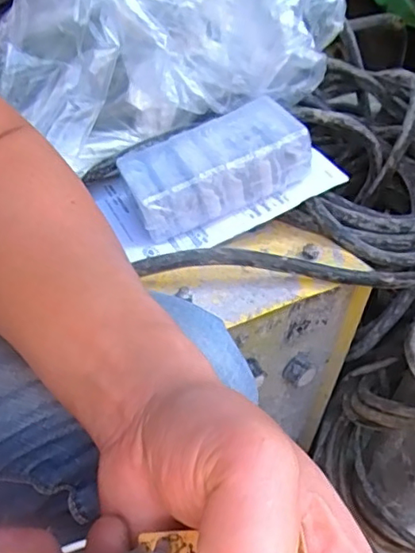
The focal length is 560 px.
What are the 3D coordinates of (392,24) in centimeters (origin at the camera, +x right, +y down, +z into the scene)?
(27.7, -37.8, 87.5)

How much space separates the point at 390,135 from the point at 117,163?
11.93 inches

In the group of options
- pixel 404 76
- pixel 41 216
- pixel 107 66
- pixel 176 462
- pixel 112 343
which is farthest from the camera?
pixel 404 76

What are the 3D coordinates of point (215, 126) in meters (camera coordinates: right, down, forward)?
(0.006, -0.135, 0.512)

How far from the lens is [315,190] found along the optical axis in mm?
505

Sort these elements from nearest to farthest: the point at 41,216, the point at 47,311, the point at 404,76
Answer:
1. the point at 47,311
2. the point at 41,216
3. the point at 404,76

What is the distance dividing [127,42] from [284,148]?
0.543 feet

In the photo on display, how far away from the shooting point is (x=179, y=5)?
508 millimetres

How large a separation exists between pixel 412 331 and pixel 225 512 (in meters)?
0.395

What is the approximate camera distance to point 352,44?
669mm

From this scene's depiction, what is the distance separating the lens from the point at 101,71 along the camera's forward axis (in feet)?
1.566

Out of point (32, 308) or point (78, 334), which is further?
point (32, 308)

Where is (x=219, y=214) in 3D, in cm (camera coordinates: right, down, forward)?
(1.0, -5.4, 49.5)

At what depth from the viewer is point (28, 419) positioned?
0.888ft

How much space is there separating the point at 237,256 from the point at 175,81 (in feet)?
0.560

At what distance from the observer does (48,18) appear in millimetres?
484

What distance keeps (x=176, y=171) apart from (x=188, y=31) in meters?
0.150

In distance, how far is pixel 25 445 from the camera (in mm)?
270

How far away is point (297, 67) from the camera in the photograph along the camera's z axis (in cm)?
52.8

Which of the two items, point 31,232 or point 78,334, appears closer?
point 78,334

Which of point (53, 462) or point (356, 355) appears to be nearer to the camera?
point (53, 462)

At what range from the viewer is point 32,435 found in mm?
269

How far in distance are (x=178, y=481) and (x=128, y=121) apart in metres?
0.441
